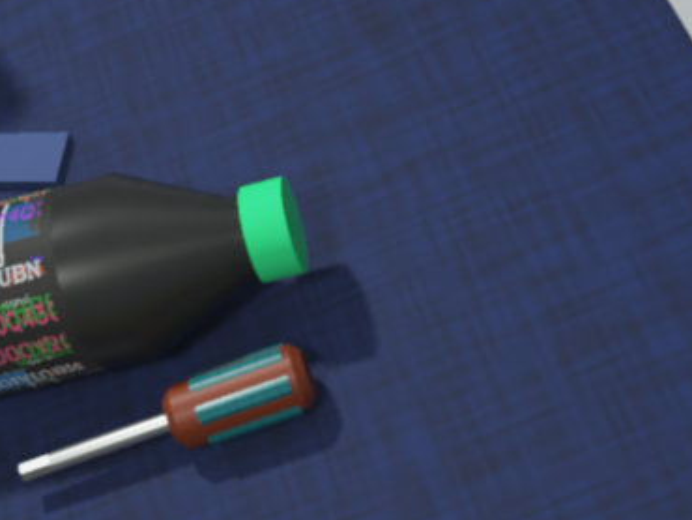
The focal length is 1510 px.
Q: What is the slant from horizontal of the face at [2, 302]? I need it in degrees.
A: 36 degrees
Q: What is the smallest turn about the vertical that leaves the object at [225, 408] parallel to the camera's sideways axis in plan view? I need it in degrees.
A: 15 degrees
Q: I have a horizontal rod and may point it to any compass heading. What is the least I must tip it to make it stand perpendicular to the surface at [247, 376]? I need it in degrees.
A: 82 degrees
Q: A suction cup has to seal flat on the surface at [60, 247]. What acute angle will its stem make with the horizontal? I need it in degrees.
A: 77 degrees
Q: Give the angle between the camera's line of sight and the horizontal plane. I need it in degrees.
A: 58 degrees
